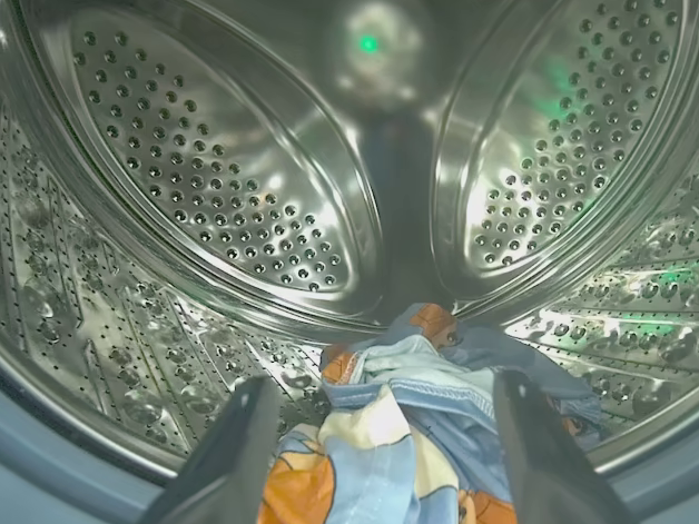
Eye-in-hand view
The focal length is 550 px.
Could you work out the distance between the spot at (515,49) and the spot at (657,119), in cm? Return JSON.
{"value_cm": 11.1}
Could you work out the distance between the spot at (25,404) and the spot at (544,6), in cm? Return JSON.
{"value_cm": 37.0}
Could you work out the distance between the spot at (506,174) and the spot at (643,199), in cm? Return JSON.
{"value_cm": 10.1}
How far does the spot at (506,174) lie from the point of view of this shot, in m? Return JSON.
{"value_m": 0.416}
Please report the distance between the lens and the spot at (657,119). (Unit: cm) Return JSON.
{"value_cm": 37.0}
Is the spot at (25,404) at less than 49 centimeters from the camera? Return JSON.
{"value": true}
